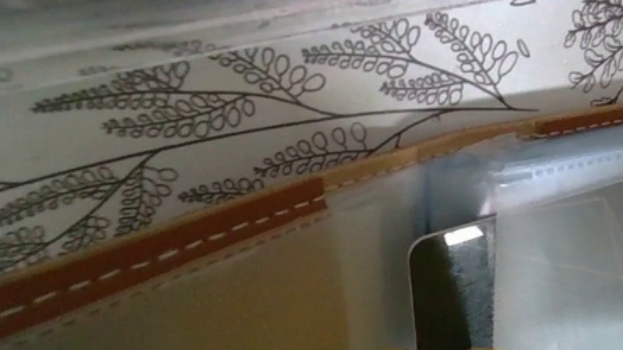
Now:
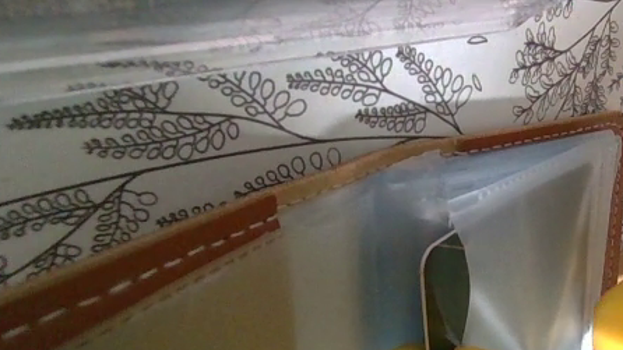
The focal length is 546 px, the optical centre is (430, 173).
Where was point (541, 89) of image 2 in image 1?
[605, 53]
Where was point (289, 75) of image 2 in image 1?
[305, 50]
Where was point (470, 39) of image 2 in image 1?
[513, 0]
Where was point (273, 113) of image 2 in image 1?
[289, 89]
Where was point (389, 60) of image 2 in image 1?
[416, 29]
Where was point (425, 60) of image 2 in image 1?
[459, 26]
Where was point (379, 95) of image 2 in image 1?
[406, 66]
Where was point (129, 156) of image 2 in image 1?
[146, 135]
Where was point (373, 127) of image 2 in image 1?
[401, 100]
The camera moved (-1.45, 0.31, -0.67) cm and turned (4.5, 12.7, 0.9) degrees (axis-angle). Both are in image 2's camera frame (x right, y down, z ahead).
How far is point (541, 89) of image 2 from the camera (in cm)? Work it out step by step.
Same point in image 1: (605, 53)
Lens distortion: small
Without the rotation = (605, 53) rotated by (-4.5, -12.7, -0.9) degrees = (475, 100)
Shift in x = 475 − 541 = -66 px
Pixels from centre = 475 − 430 = 45 px
Depth = (focal length × move right − pixels from centre × move ahead) ÷ shift = (546 × (-1.45) − 45 × (-0.67)) ÷ (-66) = (-791.7 − (-30.15)) ÷ (-66) = -761.55 ÷ (-66) = 11.5 cm
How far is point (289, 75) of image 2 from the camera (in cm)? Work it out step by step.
Same point in image 1: (305, 50)
Lens distortion: small
Without the rotation = (305, 50) rotated by (-4.5, -12.7, -0.9) degrees = (170, 90)
Shift in x = 170 − 289 = -119 px
Pixels from centre = 170 − 430 = -260 px
Depth = (focal length × move right − pixels from centre × move ahead) ÷ shift = (546 × (-1.45) − (-260) × (-0.67)) ÷ (-119) = (-791.7 − 174.2) ÷ (-119) = -965.9 ÷ (-119) = 8.1 cm
